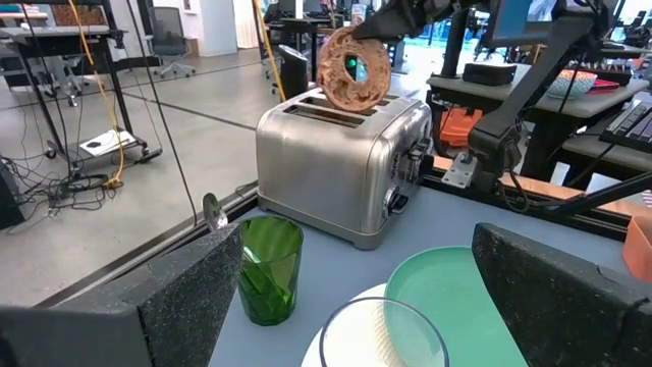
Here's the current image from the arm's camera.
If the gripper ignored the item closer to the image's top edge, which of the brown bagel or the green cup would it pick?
the green cup
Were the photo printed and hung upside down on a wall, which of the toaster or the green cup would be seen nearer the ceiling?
the green cup
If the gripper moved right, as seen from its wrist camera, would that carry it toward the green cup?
no
